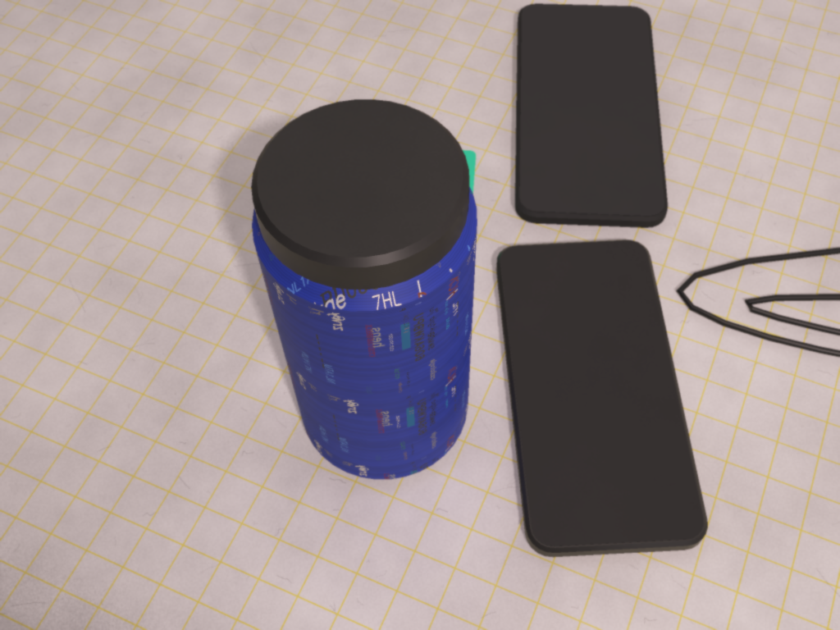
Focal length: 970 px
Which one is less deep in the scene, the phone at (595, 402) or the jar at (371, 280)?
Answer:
The closer one is the jar.
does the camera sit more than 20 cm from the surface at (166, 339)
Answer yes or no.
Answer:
yes
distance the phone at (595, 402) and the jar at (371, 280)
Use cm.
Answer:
The distance is about 16.0 cm.
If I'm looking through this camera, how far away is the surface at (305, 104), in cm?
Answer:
Roughly 50.5 cm.
